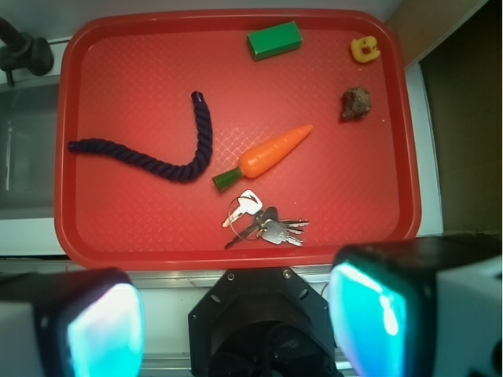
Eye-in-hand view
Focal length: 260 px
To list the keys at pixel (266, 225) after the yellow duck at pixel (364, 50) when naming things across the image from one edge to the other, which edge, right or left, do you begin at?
Right.
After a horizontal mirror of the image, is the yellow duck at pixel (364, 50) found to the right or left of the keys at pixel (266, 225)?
Left.
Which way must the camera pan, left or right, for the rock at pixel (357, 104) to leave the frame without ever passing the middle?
Left.
